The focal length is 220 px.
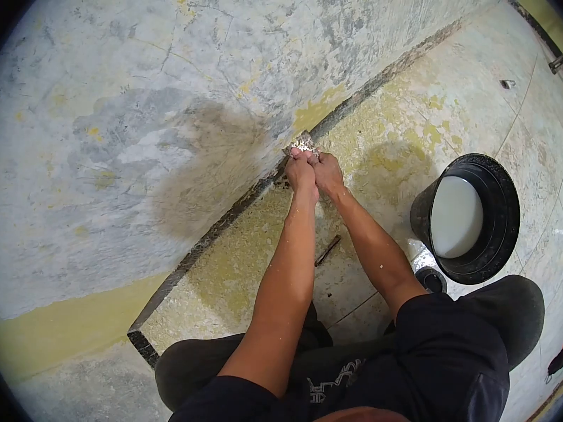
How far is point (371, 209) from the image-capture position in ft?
1.749

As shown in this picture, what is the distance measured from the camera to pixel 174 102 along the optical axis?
17.8 centimetres

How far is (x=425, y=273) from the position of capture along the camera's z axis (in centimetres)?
47.4

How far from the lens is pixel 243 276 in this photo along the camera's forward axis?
633 millimetres

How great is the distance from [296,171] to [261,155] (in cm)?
7.6

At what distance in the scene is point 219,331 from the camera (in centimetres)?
66.8

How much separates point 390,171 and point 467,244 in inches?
10.97

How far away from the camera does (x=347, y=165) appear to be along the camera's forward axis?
0.547 m

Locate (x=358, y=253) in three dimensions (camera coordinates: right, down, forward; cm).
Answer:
(15.6, 8.5, 41.3)

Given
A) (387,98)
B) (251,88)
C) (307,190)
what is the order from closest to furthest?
(251,88), (307,190), (387,98)

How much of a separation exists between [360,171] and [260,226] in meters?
0.315

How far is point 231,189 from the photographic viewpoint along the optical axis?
0.451 meters

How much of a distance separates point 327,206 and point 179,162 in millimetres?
403

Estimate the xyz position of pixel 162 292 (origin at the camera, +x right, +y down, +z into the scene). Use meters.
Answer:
(-0.448, 0.304, 0.678)

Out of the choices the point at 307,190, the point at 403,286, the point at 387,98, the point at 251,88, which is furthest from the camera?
the point at 387,98

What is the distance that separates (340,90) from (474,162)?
309 mm

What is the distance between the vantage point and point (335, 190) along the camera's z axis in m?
0.444

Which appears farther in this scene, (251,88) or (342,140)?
(342,140)

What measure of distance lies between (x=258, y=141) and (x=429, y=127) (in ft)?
1.598

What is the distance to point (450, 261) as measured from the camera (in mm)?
356

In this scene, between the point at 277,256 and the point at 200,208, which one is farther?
the point at 200,208

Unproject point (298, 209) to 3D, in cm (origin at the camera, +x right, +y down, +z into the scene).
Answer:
(3.1, -0.3, 39.3)

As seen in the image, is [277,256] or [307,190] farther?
[307,190]
